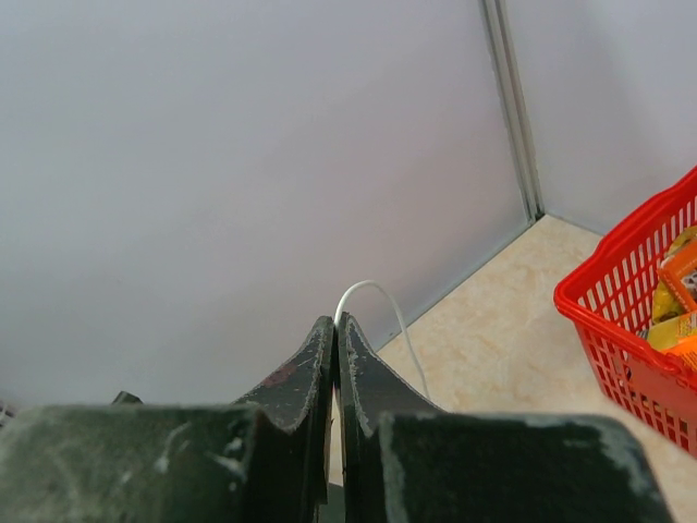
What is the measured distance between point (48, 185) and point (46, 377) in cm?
30.4

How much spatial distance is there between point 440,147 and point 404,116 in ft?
0.350

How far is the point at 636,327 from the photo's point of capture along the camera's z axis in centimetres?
61.8

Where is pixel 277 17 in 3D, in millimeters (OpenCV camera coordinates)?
(-99, -344, 588)

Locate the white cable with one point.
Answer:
(365, 283)

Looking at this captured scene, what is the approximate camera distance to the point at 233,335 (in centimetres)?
77.2

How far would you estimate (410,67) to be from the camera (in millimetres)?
710

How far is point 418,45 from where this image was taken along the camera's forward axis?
0.701 metres

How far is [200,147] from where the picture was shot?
614 mm

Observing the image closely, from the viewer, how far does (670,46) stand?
1.800 ft

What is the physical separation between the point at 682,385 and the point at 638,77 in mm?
436

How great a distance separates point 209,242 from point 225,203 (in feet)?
0.226

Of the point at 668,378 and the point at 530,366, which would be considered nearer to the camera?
the point at 668,378

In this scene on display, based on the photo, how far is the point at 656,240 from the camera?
1.893 feet

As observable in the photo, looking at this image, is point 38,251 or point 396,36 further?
point 396,36

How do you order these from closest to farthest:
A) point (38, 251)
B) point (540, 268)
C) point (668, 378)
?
point (668, 378) → point (38, 251) → point (540, 268)

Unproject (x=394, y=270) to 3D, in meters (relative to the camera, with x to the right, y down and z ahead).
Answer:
(0.096, 0.012, 0.886)

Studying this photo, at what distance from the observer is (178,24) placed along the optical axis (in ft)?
1.774
